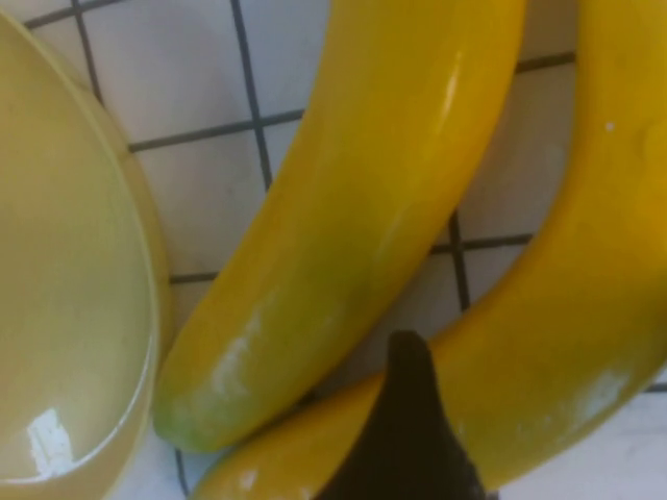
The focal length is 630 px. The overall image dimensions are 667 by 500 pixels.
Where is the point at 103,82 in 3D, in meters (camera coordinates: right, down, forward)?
(-0.067, -0.053, 0.187)

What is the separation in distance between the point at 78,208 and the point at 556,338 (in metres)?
0.145

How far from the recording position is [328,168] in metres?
0.136

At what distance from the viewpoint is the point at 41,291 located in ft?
0.702

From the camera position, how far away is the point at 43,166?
200 mm

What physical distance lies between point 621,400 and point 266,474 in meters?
0.090

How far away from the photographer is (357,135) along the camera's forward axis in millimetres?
131

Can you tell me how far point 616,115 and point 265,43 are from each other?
0.092m

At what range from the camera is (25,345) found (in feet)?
0.737

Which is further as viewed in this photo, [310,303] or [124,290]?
[124,290]

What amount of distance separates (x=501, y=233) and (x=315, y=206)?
54mm

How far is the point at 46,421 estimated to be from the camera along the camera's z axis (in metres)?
0.227

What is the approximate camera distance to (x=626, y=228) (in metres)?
0.125

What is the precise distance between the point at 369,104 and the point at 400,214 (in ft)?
0.077

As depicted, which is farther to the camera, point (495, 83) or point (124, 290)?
point (124, 290)

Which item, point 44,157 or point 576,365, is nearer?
point 576,365

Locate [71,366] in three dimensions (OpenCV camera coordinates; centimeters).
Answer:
(-9.0, 3.5, 22.0)

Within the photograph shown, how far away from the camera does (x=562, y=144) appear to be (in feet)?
0.507

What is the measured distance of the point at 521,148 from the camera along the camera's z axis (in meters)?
0.158

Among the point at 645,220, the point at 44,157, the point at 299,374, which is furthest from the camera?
the point at 44,157

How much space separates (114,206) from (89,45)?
0.047 metres

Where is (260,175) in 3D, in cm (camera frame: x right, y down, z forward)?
(-2.0, -2.5, 17.7)

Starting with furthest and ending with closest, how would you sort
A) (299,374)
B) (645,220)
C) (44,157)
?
(44,157)
(299,374)
(645,220)
